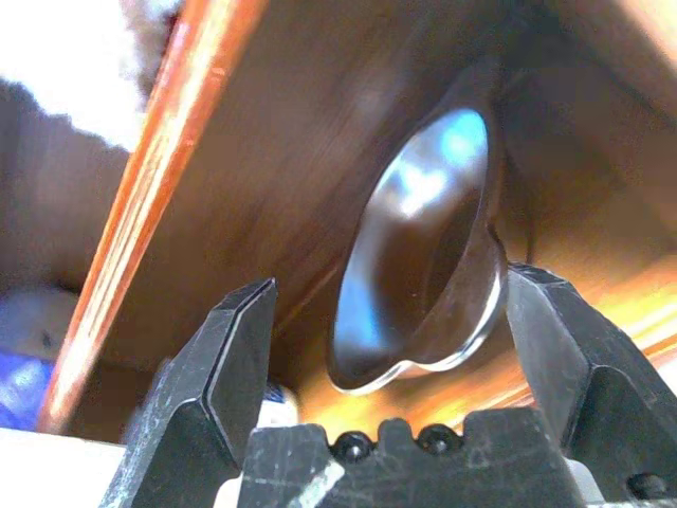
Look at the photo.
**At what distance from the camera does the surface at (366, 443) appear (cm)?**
I'd estimate 6.4 cm.

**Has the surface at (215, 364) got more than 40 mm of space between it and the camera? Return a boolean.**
True

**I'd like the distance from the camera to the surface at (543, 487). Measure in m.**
Estimated at 0.055 m.

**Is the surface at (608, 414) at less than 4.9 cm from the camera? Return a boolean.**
False

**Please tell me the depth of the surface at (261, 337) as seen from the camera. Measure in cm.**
Approximately 10.0 cm.

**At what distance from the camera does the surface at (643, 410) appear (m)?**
I'd say 0.064 m.

